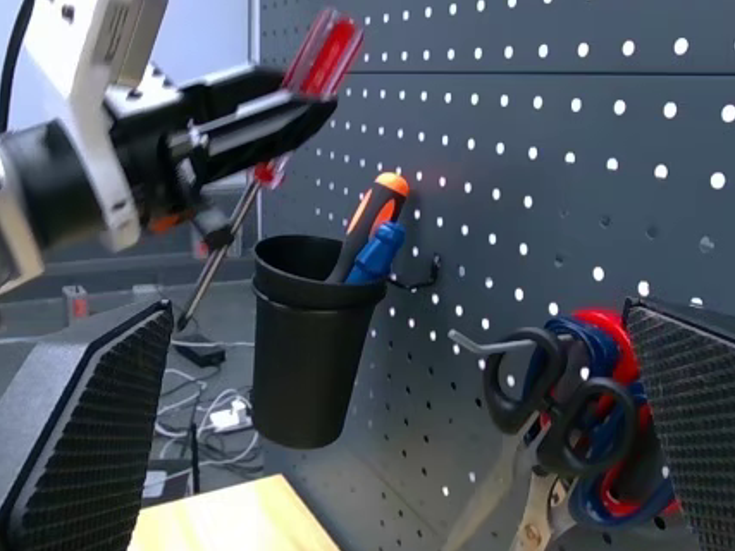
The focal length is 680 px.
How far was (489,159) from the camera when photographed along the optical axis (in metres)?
0.344

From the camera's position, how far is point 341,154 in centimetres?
48.7

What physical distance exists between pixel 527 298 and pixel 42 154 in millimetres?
223

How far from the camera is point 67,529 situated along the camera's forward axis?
0.067 metres

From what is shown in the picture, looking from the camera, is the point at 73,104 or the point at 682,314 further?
the point at 73,104

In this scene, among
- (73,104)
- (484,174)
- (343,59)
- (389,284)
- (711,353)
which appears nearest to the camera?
(711,353)

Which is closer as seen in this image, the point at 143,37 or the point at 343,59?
the point at 143,37

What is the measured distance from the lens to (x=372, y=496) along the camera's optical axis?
1.717 ft

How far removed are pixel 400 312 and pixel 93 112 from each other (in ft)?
0.848

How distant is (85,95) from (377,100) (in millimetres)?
243

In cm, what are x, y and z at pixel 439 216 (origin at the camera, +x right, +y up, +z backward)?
(4.1, 3.4, -38.9)

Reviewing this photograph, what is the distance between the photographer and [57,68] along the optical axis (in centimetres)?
21.9

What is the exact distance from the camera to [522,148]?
1.053 feet

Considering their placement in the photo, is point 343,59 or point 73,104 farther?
point 343,59

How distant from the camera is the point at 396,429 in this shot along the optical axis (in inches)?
18.57

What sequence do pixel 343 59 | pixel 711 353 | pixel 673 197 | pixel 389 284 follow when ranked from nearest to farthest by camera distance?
pixel 711 353
pixel 673 197
pixel 343 59
pixel 389 284

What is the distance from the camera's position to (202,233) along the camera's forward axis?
0.271 meters

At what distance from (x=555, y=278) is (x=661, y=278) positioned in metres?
0.056

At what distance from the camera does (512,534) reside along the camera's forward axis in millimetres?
369

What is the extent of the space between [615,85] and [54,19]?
21.0cm

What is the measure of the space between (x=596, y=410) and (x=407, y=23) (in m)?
0.246

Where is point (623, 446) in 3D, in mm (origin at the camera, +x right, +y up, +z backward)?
(99, -66, -268)

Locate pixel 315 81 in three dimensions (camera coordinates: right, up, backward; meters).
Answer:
(-0.023, 0.084, -0.291)
